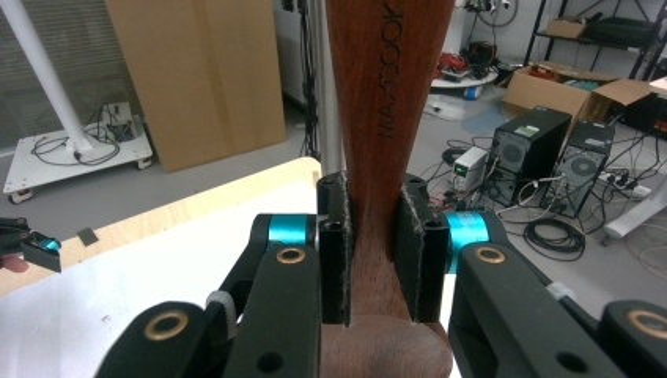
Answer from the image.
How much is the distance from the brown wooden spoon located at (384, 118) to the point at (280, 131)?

2.083 meters.

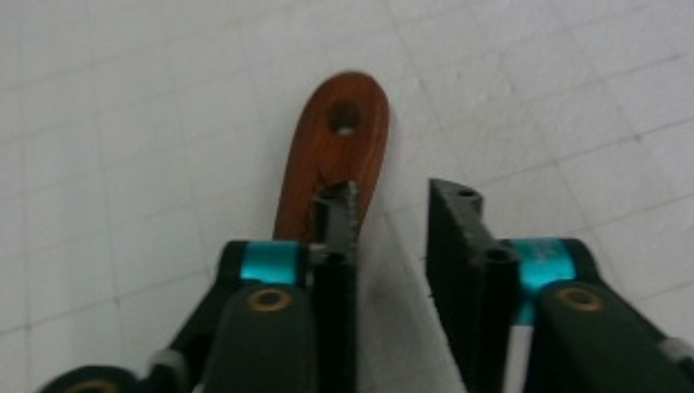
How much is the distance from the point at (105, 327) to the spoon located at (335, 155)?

0.072 meters.

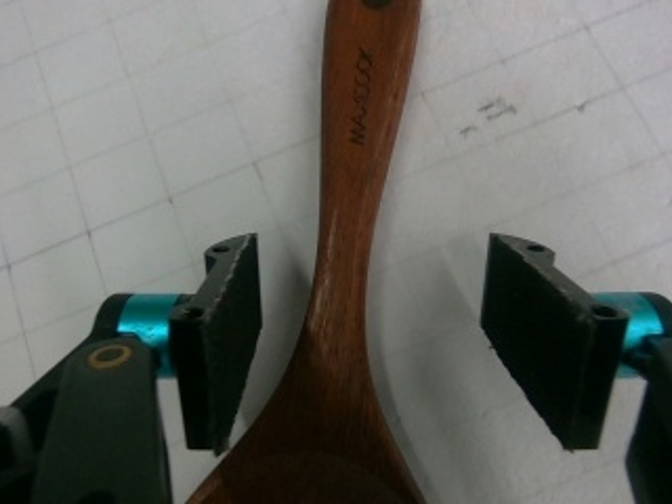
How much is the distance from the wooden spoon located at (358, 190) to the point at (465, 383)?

0.051 meters.

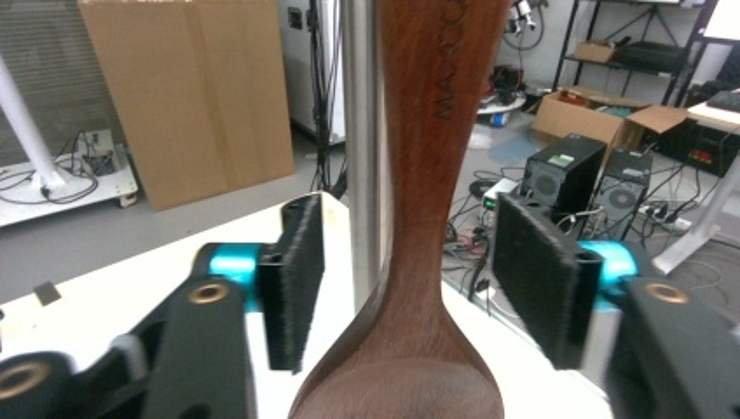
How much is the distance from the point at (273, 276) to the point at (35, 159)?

2.232 meters.

